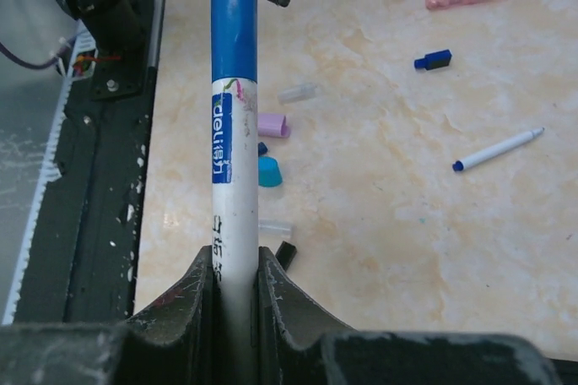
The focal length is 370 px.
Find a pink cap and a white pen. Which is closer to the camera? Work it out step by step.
Pink cap: at (272, 127), depth ≈ 36.2 cm
White pen: at (461, 165), depth ≈ 31.3 cm
Depths: 31.3 < 36.2
Closer: white pen
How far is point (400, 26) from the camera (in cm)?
40.9
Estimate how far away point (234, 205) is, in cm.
11.2
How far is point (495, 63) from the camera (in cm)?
36.1
